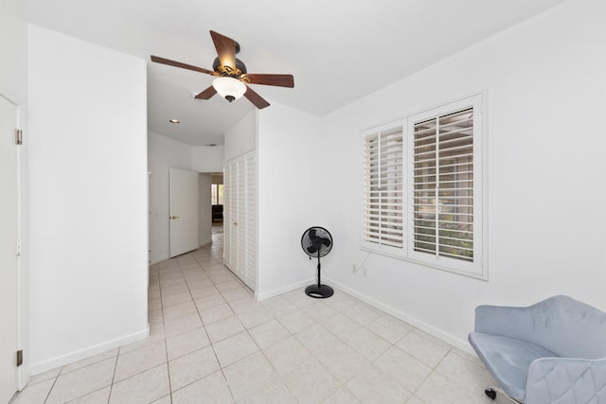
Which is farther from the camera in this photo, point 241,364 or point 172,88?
point 172,88

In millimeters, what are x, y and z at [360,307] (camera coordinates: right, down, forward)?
(700, 1284, 2553)

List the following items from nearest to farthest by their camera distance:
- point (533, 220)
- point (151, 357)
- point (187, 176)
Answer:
point (533, 220) → point (151, 357) → point (187, 176)

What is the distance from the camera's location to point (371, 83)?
233cm

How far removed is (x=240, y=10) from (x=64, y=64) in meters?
1.48

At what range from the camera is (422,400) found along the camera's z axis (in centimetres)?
138

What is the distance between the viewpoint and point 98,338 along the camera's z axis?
5.81 feet

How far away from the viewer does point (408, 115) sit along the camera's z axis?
217 centimetres

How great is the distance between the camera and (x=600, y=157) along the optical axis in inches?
49.4

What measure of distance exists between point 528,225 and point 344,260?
6.27ft

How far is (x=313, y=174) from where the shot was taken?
322cm

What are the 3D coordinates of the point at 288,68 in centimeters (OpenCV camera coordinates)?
(-14, -131, 205)

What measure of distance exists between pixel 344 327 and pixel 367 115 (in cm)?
245

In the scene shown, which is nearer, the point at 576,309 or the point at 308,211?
the point at 576,309

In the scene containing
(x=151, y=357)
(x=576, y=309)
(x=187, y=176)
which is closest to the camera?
(x=576, y=309)

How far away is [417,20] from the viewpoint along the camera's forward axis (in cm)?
149

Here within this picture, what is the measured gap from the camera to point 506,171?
1.59 meters

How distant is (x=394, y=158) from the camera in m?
2.31

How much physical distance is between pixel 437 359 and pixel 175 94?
3825mm

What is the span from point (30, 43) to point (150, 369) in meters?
2.58

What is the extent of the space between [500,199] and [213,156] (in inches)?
203

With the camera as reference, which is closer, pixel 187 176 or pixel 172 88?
pixel 172 88

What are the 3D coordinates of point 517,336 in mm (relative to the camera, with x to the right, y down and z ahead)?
(1429, 896, 1392)
